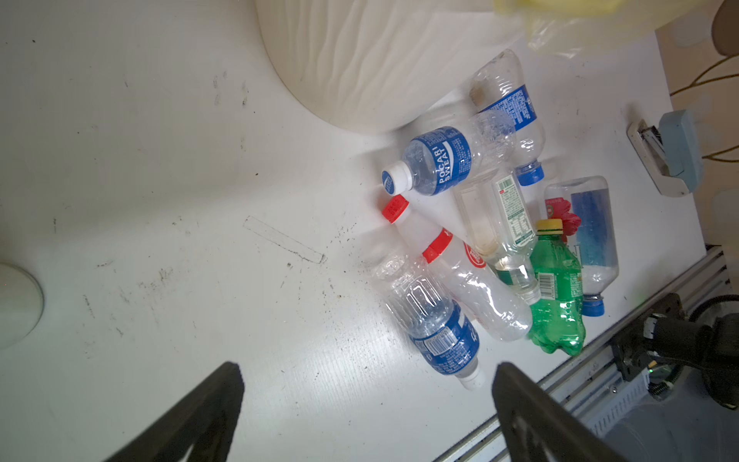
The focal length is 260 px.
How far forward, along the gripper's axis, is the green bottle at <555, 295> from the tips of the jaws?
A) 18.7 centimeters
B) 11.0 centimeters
A)
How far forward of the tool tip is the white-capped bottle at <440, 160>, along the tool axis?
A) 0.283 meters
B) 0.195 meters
B)
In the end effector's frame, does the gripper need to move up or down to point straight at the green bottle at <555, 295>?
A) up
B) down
B)
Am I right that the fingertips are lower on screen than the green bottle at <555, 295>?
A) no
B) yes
B)
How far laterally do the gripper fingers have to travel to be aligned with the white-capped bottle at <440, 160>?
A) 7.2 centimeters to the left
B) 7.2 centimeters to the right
B)
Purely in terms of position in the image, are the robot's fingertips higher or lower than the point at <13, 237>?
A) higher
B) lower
B)
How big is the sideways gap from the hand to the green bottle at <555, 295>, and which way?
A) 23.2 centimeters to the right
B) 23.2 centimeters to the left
A)
